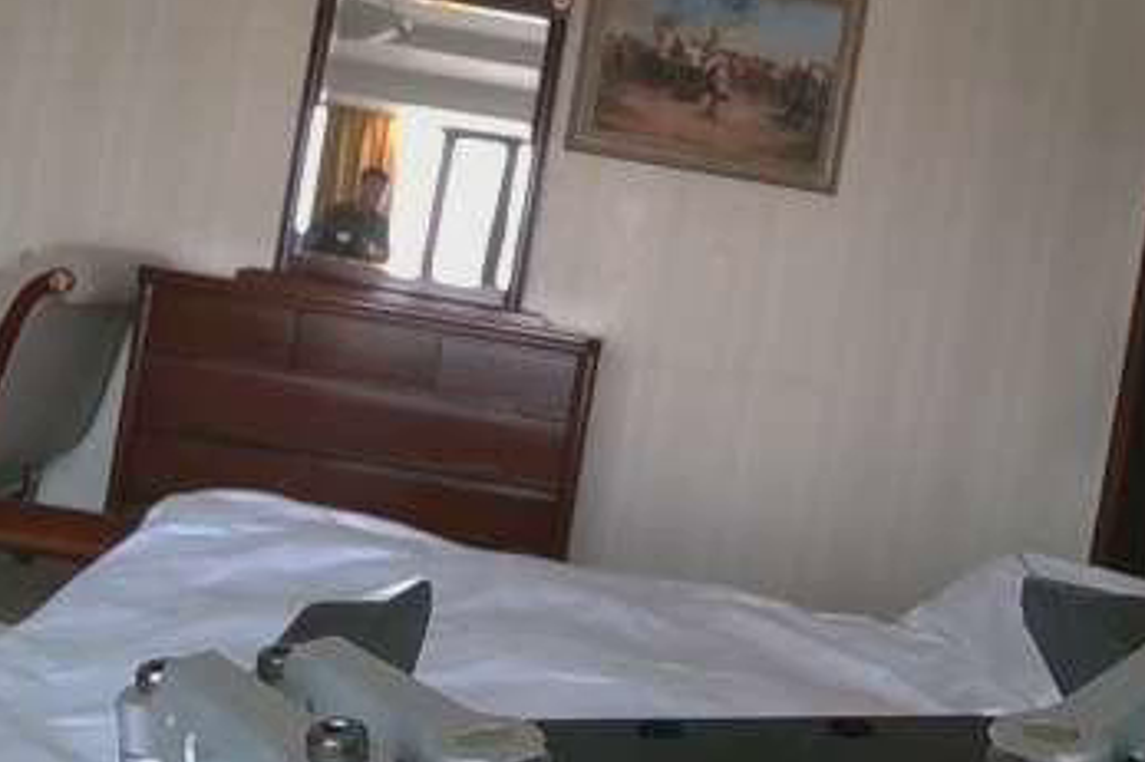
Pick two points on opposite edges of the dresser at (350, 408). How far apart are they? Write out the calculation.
Physical span ≈ 110.0 cm
Edge pixels: (126, 386), (583, 431)
Apparent span = √((583 - 126)² + (431 - 386)²) = 459 px
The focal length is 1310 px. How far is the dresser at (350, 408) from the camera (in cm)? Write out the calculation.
Depth = focal length × physical span / apparent span = 1310 × 110.0 / 459 = 313.9 cm
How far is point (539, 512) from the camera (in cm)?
319.0
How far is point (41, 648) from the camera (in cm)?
111.9
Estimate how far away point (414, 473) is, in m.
3.16
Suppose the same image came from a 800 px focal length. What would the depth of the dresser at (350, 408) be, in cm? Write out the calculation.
Depth = focal length × physical span / apparent span = 800 × 110.0 / 459 = 191.7 cm
